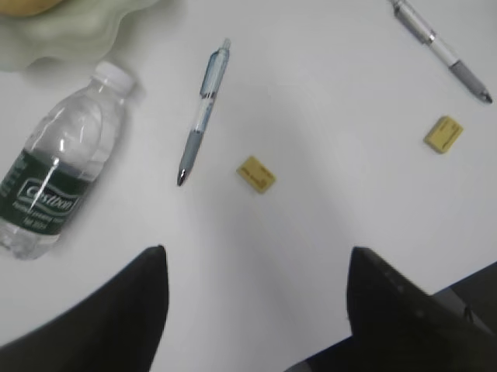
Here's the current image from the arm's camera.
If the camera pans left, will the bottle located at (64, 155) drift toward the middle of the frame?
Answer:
yes
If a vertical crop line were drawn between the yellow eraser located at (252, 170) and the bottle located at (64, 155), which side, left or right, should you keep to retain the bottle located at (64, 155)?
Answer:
left
